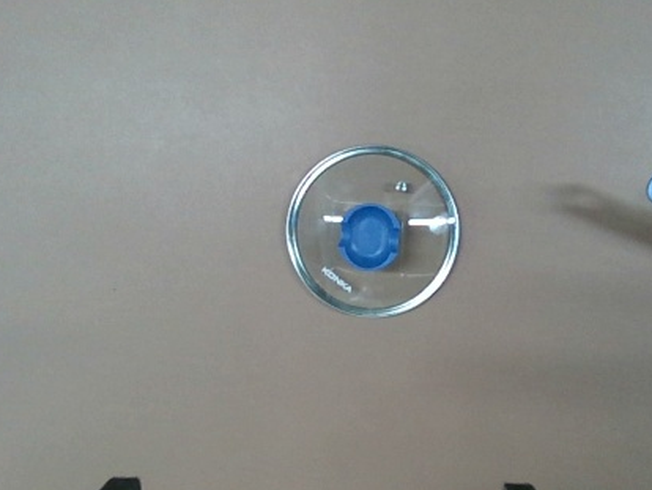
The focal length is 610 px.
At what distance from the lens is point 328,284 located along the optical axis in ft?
2.049

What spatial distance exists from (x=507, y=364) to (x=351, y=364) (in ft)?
0.529

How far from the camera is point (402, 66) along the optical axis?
1.970 feet

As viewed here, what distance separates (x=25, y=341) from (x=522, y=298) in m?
0.529

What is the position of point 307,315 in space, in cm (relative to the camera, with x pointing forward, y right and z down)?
(63.3, -1.8, 7.4)

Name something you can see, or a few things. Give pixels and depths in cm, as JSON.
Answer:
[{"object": "lid", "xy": [375, 229], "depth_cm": 56.3}]

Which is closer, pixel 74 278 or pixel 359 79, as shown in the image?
pixel 359 79

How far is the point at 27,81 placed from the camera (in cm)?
64.4

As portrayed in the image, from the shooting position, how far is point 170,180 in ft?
2.088

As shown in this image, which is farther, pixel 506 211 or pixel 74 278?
pixel 74 278

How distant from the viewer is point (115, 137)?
0.639 m

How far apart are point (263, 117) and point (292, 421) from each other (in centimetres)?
31.7

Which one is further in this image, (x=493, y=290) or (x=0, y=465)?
(x=0, y=465)

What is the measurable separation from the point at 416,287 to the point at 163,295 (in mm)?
265

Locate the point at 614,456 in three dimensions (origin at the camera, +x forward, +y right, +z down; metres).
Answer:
(0.607, 0.303, 0.221)

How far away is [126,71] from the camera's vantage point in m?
0.631

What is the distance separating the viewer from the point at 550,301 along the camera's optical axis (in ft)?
1.976

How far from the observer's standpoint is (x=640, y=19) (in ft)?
1.875
